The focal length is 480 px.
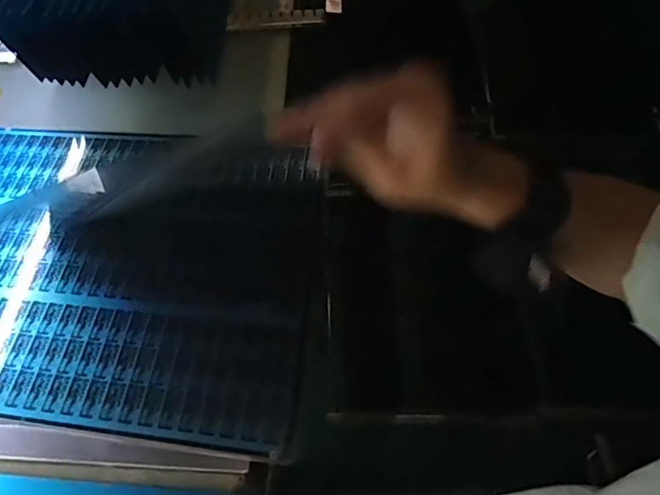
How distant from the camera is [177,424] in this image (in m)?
0.480

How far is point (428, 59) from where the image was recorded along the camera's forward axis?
1.343 metres

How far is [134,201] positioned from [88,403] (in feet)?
0.819

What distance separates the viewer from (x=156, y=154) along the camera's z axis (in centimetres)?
65.2

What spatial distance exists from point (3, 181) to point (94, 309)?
25.9 centimetres

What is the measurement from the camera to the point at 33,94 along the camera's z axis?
0.692 meters

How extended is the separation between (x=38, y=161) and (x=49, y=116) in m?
0.096

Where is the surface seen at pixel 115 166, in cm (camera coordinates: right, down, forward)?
(-30.1, -11.4, 63.8)

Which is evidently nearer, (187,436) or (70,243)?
(187,436)

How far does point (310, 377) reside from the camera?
3.320 feet

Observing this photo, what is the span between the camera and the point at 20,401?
48.7 cm

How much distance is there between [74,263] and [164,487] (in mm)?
277

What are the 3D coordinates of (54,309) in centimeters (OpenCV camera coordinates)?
(-31.7, 7.0, 53.4)

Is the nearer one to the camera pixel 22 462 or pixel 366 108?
pixel 366 108

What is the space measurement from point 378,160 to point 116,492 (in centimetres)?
39.5

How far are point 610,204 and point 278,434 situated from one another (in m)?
0.347

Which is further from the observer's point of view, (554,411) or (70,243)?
(554,411)

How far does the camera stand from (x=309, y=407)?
100.6 cm

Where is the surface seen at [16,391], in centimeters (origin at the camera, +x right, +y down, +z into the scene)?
(-32.8, 15.0, 49.2)

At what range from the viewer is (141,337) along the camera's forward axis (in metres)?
0.523

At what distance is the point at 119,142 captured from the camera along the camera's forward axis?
2.145 ft

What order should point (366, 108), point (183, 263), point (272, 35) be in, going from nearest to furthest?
point (366, 108), point (183, 263), point (272, 35)

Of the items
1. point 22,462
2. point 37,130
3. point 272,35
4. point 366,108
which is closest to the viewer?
point 366,108
